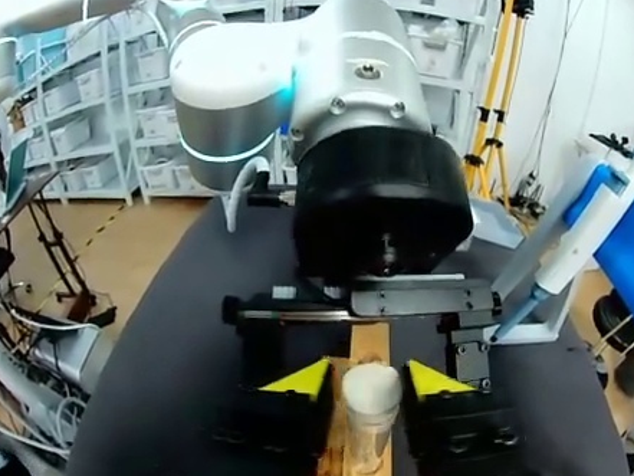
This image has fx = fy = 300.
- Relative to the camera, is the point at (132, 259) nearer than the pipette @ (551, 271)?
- no
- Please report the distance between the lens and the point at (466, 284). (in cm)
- 13.9 cm
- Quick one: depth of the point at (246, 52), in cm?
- 19.3 cm
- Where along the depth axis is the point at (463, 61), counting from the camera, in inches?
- 63.9 in
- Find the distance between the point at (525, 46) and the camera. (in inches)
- 59.4 in
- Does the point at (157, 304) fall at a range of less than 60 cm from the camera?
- yes
